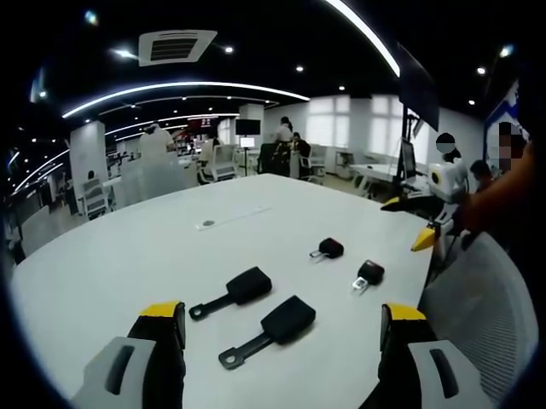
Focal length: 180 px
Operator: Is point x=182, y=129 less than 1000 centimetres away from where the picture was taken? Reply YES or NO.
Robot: YES.
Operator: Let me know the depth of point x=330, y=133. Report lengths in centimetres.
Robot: That's 433.5 centimetres.
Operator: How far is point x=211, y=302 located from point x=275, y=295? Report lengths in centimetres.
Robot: They're about 11.9 centimetres apart.
